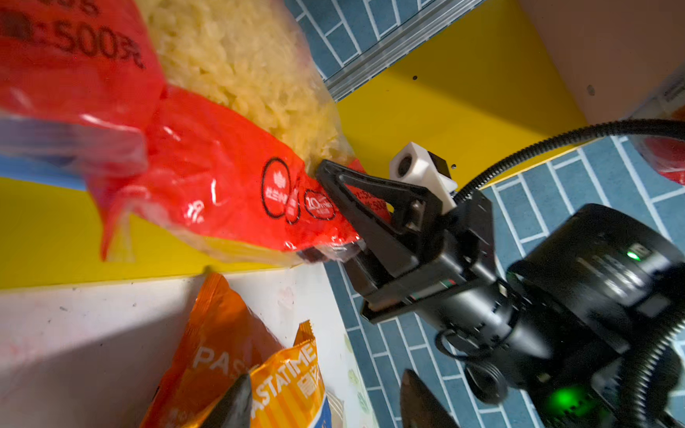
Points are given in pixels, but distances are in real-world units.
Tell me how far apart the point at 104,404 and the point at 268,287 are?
0.662 feet

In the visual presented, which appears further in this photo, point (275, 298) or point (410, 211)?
point (275, 298)

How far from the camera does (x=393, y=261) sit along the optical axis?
14.0 centimetres

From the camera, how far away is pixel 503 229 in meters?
0.477

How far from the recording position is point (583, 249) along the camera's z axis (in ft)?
0.527

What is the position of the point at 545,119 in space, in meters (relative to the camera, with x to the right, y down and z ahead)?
(0.219, -0.094, 0.309)

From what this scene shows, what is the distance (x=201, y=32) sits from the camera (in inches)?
3.95

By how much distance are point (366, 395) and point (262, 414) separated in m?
0.388

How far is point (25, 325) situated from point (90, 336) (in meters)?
0.034

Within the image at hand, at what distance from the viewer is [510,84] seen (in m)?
0.327

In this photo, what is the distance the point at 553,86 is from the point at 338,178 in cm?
29.8

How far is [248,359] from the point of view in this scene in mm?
216

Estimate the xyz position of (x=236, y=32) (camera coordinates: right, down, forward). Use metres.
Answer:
(-0.047, -0.073, 0.115)

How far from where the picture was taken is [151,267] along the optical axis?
212mm

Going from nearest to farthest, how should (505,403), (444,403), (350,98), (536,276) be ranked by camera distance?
1. (536,276)
2. (350,98)
3. (505,403)
4. (444,403)

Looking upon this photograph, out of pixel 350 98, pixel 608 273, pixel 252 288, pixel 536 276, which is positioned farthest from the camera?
pixel 350 98

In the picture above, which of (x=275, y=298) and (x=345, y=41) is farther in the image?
(x=345, y=41)

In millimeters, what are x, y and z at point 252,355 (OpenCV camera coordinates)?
(-80, 117, 220)

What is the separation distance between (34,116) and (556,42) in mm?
403

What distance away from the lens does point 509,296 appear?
169 mm

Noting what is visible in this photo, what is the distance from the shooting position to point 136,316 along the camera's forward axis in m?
0.198

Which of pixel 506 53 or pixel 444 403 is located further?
pixel 444 403

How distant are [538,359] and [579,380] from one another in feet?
0.073
